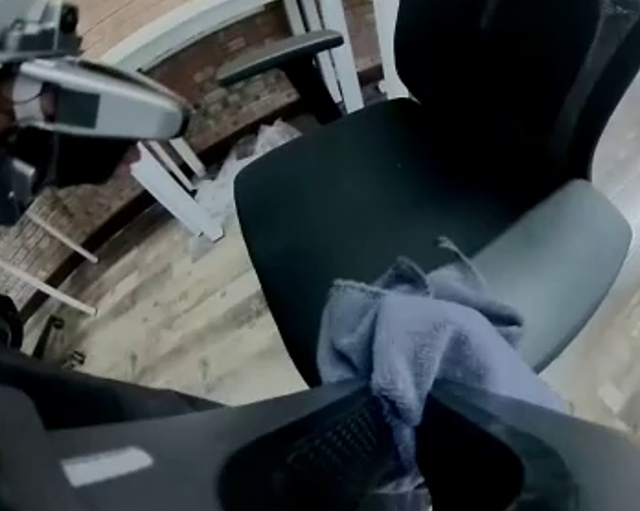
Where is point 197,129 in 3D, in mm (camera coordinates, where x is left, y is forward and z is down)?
(658, 1399, -631)

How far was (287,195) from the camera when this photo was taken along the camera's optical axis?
0.513 m

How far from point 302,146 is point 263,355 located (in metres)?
0.657

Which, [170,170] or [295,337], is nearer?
[295,337]

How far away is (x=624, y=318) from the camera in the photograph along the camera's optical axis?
0.504 meters

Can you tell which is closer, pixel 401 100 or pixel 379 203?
pixel 379 203

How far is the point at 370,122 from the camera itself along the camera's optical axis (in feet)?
1.822

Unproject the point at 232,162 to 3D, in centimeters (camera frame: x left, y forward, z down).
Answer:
(41.5, 128.9, -41.9)

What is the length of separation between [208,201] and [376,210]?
109.6 cm

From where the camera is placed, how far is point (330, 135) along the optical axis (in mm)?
568

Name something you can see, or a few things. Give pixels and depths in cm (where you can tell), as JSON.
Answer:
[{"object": "cloth", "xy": [422, 339]}, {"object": "chair", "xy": [387, 192], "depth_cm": 44.5}]

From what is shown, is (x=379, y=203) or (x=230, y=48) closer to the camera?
(x=379, y=203)

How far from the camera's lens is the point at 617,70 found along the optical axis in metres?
0.145

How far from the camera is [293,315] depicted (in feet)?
1.313

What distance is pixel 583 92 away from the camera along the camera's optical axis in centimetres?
19.3

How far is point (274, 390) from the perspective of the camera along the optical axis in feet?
2.755

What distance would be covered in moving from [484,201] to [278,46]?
47.6 centimetres

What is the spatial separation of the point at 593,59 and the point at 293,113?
1.540 metres
